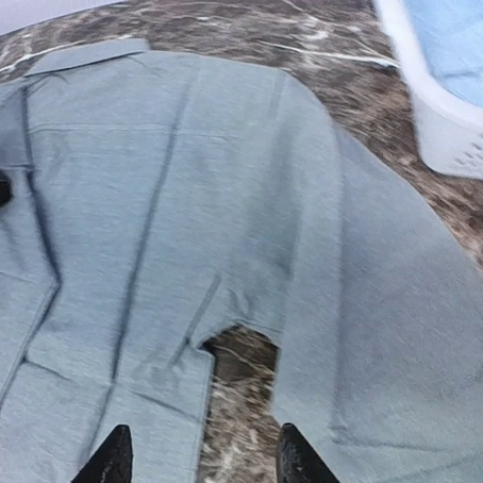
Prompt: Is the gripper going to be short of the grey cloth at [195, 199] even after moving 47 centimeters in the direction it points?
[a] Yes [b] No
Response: b

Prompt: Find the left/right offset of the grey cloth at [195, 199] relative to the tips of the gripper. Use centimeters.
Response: 0.7 centimeters to the left

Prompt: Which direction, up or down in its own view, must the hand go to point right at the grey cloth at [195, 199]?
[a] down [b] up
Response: b

